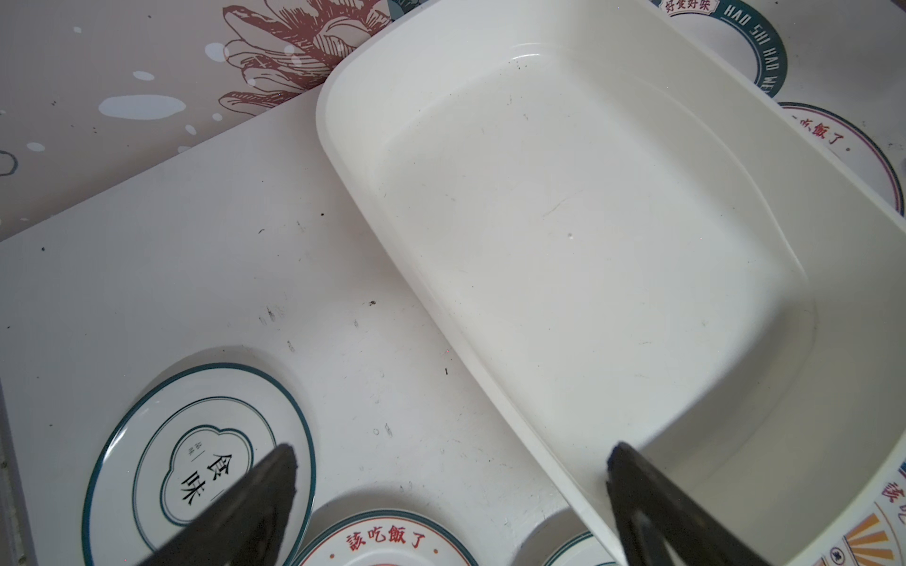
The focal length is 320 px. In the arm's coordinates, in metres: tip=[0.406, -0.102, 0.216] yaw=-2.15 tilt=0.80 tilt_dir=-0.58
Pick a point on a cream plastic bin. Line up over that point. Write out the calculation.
Cream plastic bin: pixel (652, 264)
Going straight down, the gripper lands at: (448, 417)
Offset right in the image: about 0.207 m
Offset up in the image: about 0.132 m
Image right, in the arm's axes = (cos(yaw), sin(yaw)) = (cos(-2.15), sin(-2.15)) = (-0.547, -0.837)
Image up, in the arm's axes = (-sin(yaw), cos(yaw)) = (0.837, -0.547)
Move = offset right * image right + offset up * image up = 0.207 * (-0.547, -0.837) + 0.132 * (0.837, -0.547) = (-0.003, -0.245) m
Goal = tip + move = (0.406, -0.102) + (-0.003, -0.245) = (0.403, -0.347) m
Distance to move = sqrt((-0.003)^2 + (-0.245)^2) = 0.245 m
Lined up before moving (within 0.02 m)? 0.245 >= 0.02, so no
